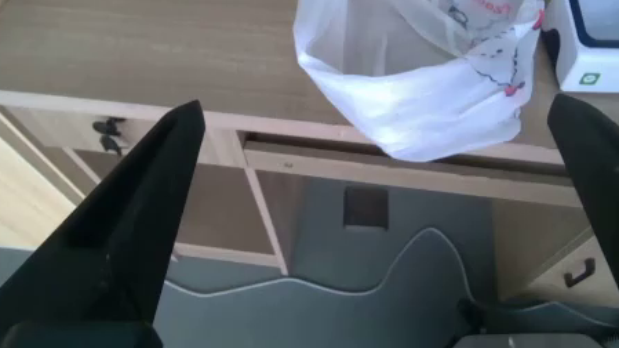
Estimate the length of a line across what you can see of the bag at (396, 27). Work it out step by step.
Actual span ≈ 24.4 cm
Edges: (297, 11), (535, 51)
Span in pixels = √((535 - 297)² + (51 - 11)²) = 241 px
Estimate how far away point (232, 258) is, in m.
1.078
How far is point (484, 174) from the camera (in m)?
0.548
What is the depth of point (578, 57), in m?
0.460
